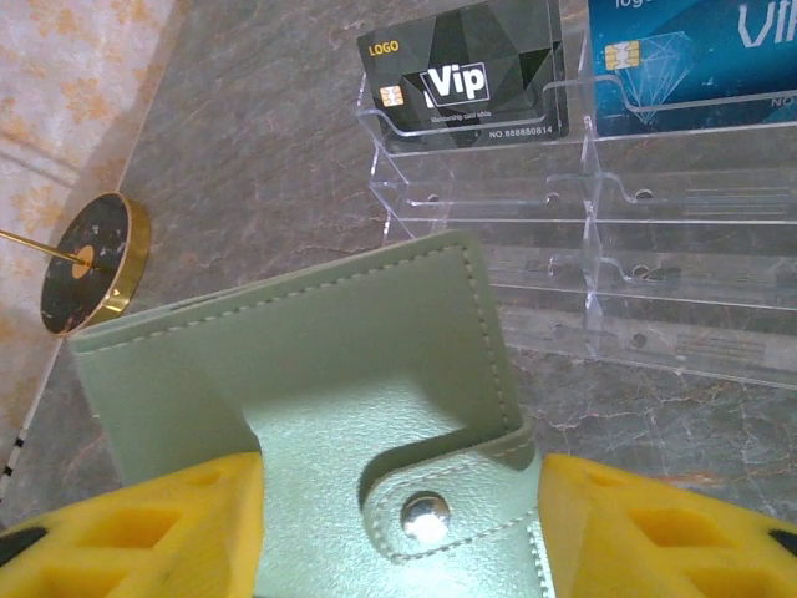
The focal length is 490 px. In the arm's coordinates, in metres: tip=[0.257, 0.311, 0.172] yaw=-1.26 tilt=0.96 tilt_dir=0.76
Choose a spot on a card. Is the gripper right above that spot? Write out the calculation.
Card: pixel (455, 71)
Spot straight below the gripper: (405, 478)
Offset right in the image ≈ -0.011 m, after correcting for the viewing angle (in raw pixels, the point is right of the landing spot)
Offset up in the image ≈ 0.159 m
Image right, in the arm's axes = (cos(yaw), sin(yaw)) = (cos(-1.26), sin(-1.26)) = (0.306, -0.952)
Image up, in the arm's axes = (-sin(yaw), cos(yaw)) = (0.952, 0.306)
Move = offset right * image right + offset up * image up = -0.011 * (0.306, -0.952) + 0.159 * (0.952, 0.306) = (0.148, 0.059) m
New position = tip + move = (0.257, 0.311) + (0.148, 0.059) = (0.405, 0.370) m
Length of the move = sqrt(0.148^2 + 0.059^2) = 0.159 m
Lined up (within 0.02 m)? 0.159 >= 0.02, so no
